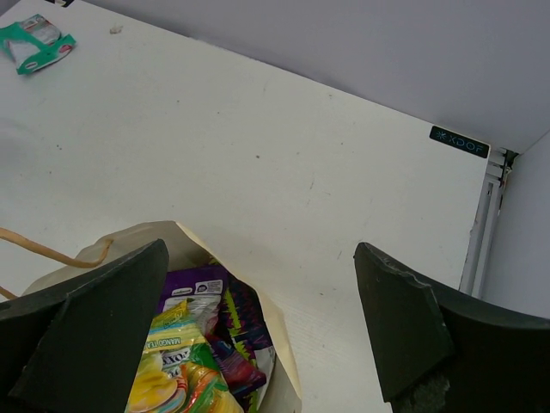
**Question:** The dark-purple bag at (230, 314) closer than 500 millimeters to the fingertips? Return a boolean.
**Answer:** True

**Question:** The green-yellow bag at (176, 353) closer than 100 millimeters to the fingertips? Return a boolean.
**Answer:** False

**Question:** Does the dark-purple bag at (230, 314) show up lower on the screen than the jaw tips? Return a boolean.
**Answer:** True

